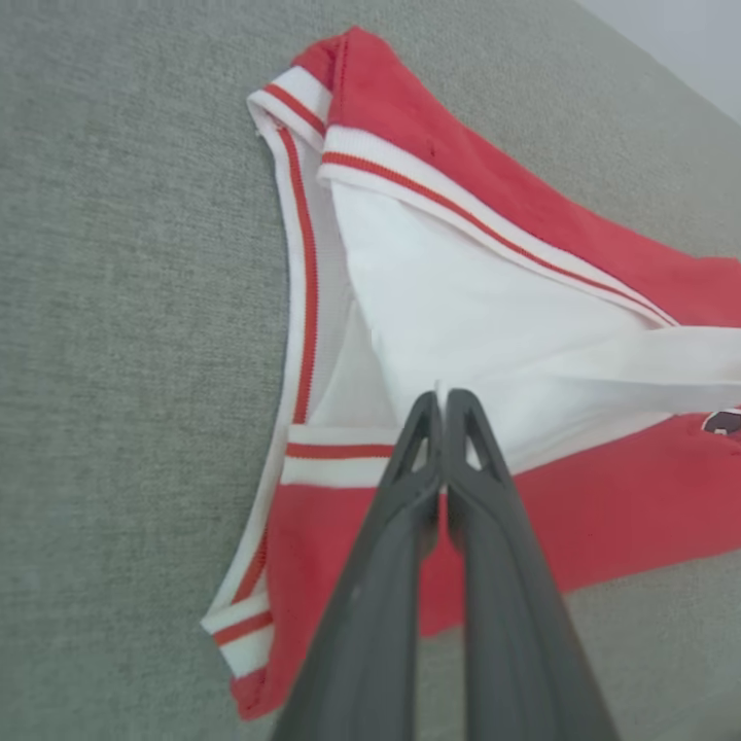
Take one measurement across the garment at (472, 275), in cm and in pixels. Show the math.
Real size ≈ 20.3 cm
Edges: (411, 74), (568, 589)
Apparent size = √((568 − 411)² + (589 − 74)²) = 538 px
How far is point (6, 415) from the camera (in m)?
0.110
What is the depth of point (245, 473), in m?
0.136
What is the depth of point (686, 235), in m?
0.305
